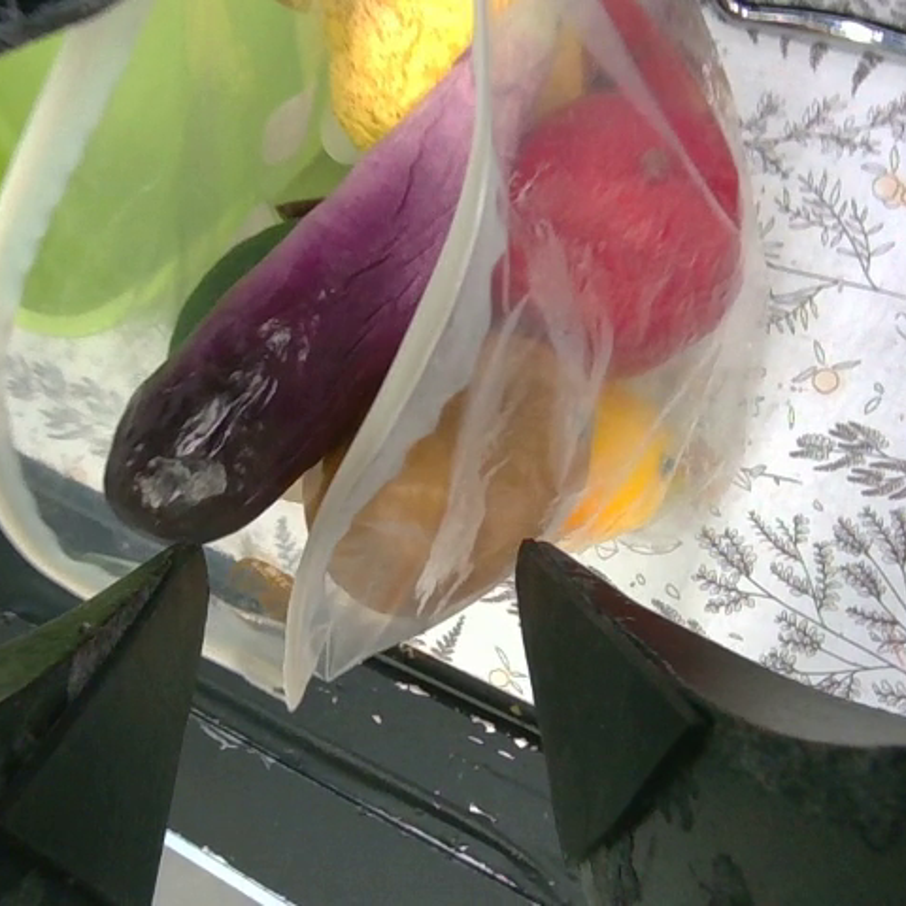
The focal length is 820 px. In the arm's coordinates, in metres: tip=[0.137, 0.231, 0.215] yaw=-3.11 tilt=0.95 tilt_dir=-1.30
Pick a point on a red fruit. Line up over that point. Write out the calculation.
Red fruit: at (625, 189)
Going straight down, the gripper lands at: (386, 556)
Offset right in the picture ≈ 0.047 m
Offset up in the picture ≈ 0.079 m
Picture right, in the arm's axes = (cos(yaw), sin(yaw)) = (cos(-3.11), sin(-3.11)) = (-1.000, -0.032)
Picture up, in the arm's axes = (-sin(yaw), cos(yaw)) = (0.032, -1.000)
Move = offset right × picture right + offset up × picture up = 0.047 × (-1.000, -0.032) + 0.079 × (0.032, -1.000) = (-0.044, -0.081) m
Target = tip + move = (0.137, 0.231) + (-0.044, -0.081) = (0.093, 0.150) m
Distance to move = √((-0.044)² + (-0.081)²) = 0.092 m
Lined up to begin with (within 0.02 m)? 0.092 ≥ 0.02, so no
